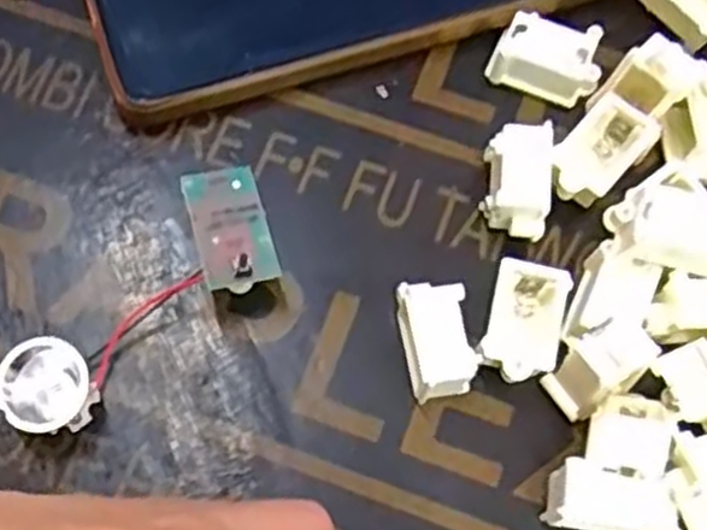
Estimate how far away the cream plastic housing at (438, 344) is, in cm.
22.0
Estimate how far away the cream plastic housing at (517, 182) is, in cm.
23.3
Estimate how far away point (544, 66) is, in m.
0.237
